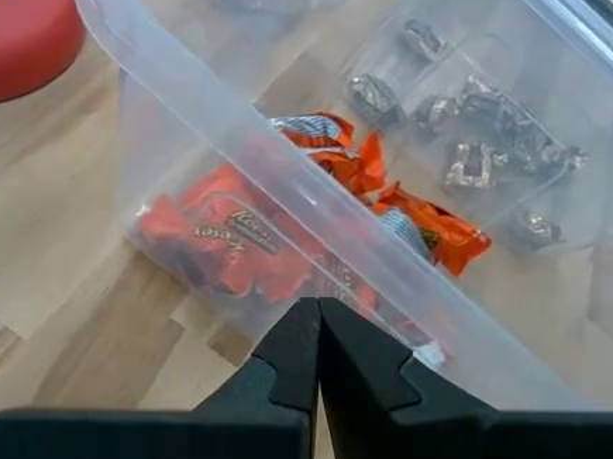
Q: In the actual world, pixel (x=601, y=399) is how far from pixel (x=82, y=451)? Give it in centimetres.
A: 40.7 cm.
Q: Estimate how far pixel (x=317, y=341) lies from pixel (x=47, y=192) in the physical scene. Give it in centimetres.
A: 20.0 cm.
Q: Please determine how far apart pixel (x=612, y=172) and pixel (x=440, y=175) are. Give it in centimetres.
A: 11.3 cm.
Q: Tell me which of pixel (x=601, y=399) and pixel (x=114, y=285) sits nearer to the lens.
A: Pixel (x=114, y=285).
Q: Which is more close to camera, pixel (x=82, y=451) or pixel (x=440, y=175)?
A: Pixel (x=82, y=451).
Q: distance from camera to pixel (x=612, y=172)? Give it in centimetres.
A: 29.7 cm.
